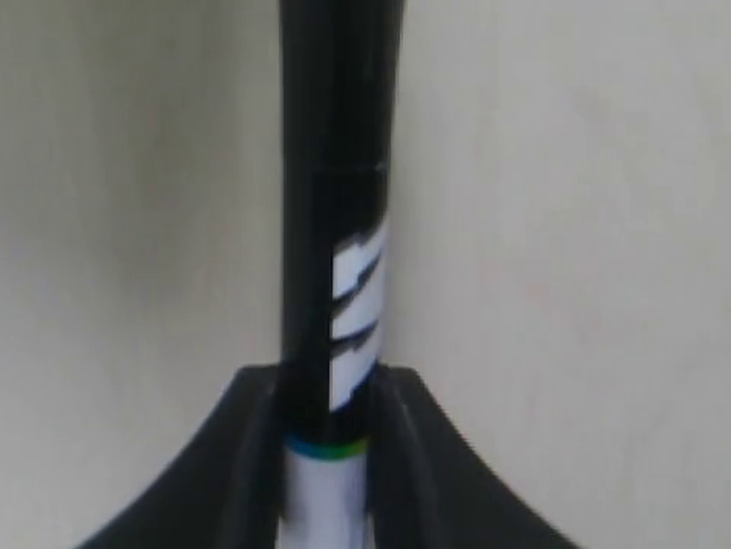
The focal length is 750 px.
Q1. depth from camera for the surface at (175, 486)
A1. Around 3 inches

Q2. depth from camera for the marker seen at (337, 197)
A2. Around 3 inches

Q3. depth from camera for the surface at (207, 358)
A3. Around 6 inches

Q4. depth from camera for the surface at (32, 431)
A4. Around 6 inches

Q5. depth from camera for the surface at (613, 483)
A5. Around 6 inches

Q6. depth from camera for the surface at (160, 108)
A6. Around 5 inches

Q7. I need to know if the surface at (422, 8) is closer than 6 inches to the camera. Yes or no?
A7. Yes

